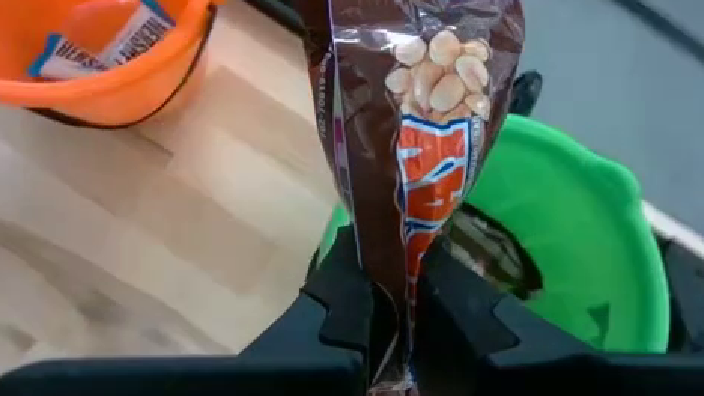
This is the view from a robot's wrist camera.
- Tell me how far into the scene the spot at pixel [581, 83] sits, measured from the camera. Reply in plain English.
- It's about 1376 mm away.
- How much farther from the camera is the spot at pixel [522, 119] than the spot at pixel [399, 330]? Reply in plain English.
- Estimated 155 mm.
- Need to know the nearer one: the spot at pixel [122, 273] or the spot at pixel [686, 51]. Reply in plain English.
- The spot at pixel [122, 273] is closer to the camera.
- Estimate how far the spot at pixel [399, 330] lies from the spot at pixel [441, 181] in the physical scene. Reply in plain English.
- I'd say 27 mm.
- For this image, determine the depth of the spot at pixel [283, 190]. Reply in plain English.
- 350 mm from the camera.
